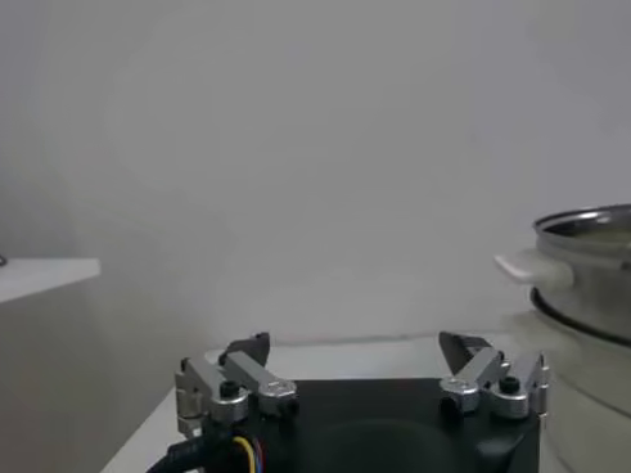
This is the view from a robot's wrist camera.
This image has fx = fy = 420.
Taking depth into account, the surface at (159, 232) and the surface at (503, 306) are 58.8 centimeters apart.
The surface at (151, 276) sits 73.8 centimeters from the camera.
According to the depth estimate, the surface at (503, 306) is 68.6 centimeters from the camera.
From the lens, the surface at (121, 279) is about 74.5 centimeters away.
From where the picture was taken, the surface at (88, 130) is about 70.6 centimeters away.
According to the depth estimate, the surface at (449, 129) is 64.7 centimeters from the camera.
